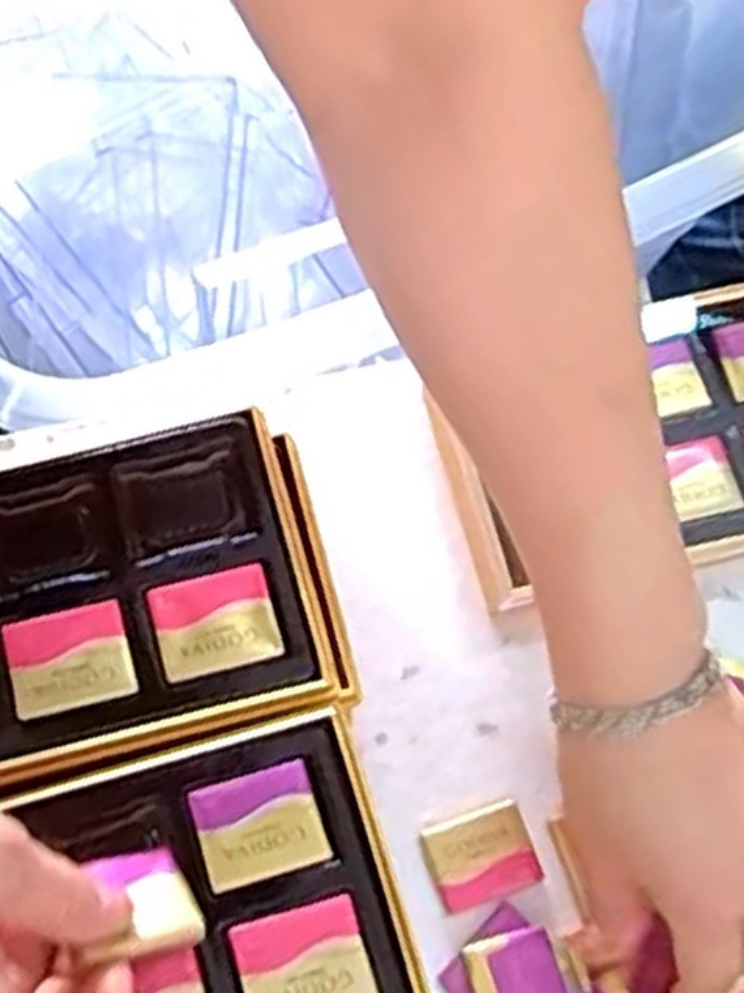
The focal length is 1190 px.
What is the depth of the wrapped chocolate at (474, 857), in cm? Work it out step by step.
Opposite edges: (429, 877), (531, 840)
Real span ~ 4.1 cm
Span in pixels = sqrt((531 - 429)**2 + (877 - 840)**2) = 109 px
Depth = focal length * real span / span in pixels = 1190 * 4.1 / 109 = 44.8 cm
